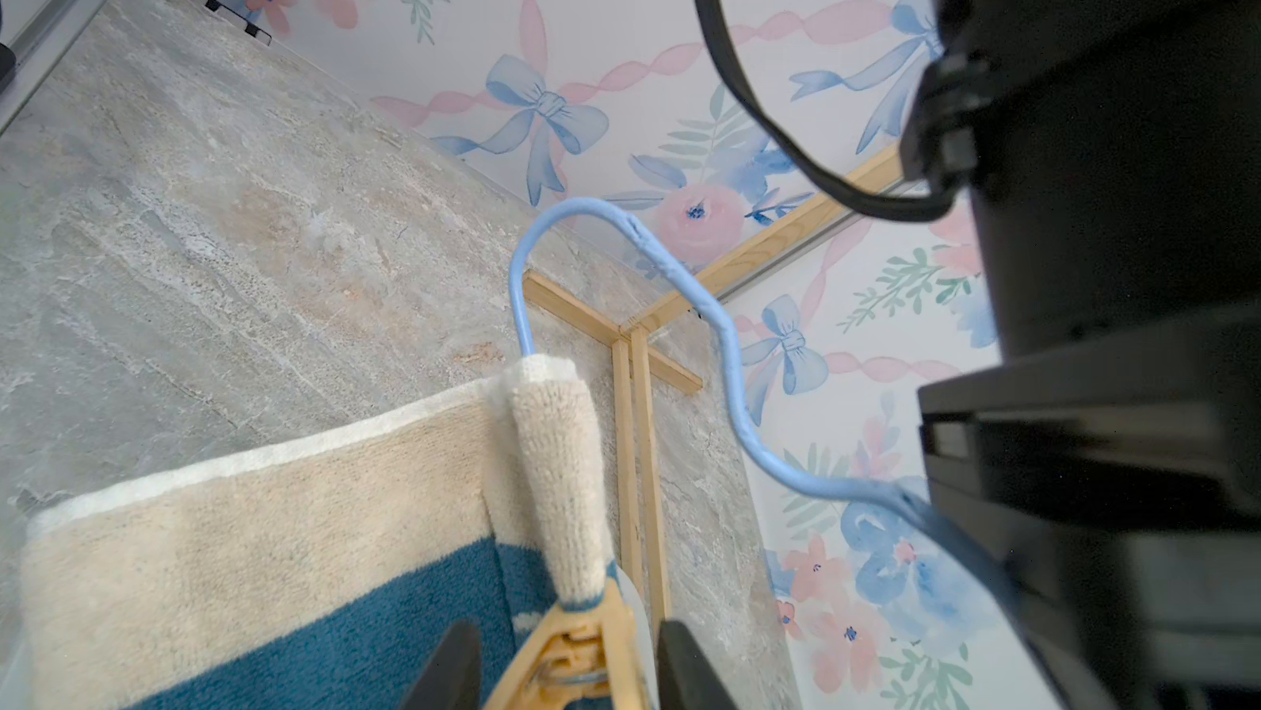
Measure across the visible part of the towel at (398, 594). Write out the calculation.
Real span ~ 13.5 cm
Endpoints: (34, 708), (608, 530)
Span in pixels = sqrt((608 - 34)**2 + (708 - 530)**2) = 601 px
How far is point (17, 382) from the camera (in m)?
0.243
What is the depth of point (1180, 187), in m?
0.055
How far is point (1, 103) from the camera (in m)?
0.286
